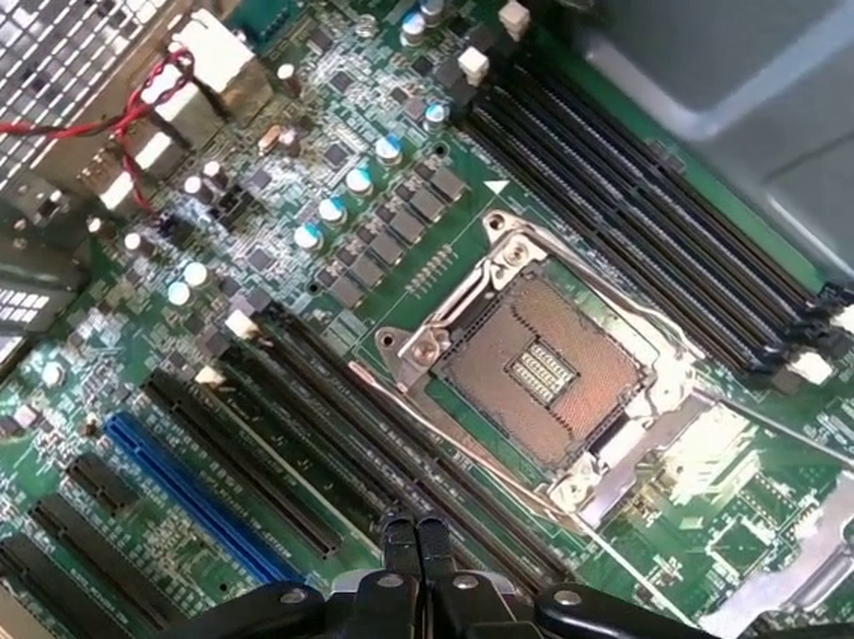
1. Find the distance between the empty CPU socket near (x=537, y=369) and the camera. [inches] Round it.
approx. 8 in
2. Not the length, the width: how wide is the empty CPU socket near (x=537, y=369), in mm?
approx. 58 mm
